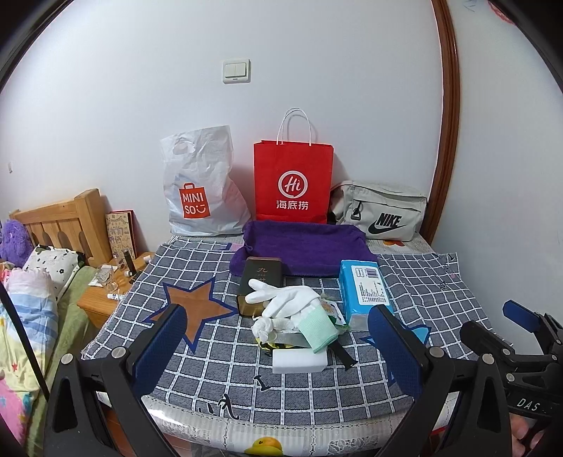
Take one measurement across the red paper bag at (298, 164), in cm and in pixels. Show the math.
Real size ≈ 22.4 cm
Opposite edges: (254, 163), (332, 166)
Size in the image = √((332 - 254)² + (166 - 163)²) = 78 px
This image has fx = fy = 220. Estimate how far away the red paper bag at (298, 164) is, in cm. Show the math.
Depth = focal length × real size / size in the image = 220 × 22.4 / 78 = 63.2 cm
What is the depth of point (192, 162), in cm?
49.9
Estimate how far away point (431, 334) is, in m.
0.341
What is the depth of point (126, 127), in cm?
59.1
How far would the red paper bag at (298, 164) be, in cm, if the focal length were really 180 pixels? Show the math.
Depth = focal length × real size / size in the image = 180 × 22.4 / 78 = 51.7 cm
